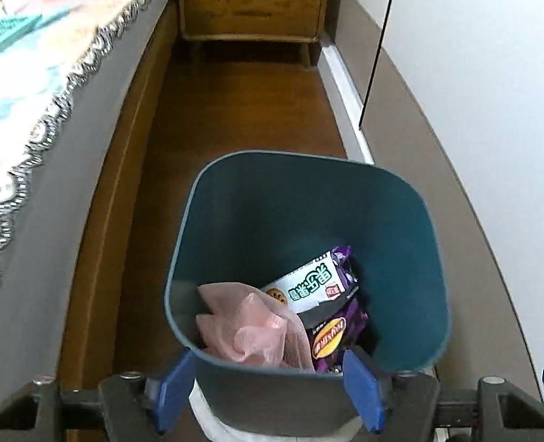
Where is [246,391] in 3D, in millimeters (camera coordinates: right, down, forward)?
(-20, 132, 289)

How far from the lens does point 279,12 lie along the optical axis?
1.202 m

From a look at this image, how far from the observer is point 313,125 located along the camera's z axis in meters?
1.152

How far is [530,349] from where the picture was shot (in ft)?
1.210

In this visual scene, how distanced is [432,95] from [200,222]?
18.75 inches

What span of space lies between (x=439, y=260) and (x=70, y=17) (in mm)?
666

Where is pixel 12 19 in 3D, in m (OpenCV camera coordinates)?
(-0.457, -0.373, 0.530)

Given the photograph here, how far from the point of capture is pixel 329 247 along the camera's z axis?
47.0 cm

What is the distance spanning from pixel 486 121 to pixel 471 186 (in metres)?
0.097

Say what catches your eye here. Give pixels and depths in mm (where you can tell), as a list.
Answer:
- purple wrapper (337, 330): 441 mm
- teal trash bin (306, 225): 451 mm
- white snack packet (311, 286): 466 mm
- pink net wrap (248, 326)

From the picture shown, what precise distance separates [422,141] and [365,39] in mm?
441

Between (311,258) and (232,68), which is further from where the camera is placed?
(232,68)

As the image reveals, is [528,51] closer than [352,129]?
Yes

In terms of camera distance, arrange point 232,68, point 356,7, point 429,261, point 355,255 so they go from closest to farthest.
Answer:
point 429,261
point 355,255
point 356,7
point 232,68

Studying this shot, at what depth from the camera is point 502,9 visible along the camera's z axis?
0.398 m

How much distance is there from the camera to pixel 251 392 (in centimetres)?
28.7

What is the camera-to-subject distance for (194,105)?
45.59 inches

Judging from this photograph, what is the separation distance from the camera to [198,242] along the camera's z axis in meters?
0.354
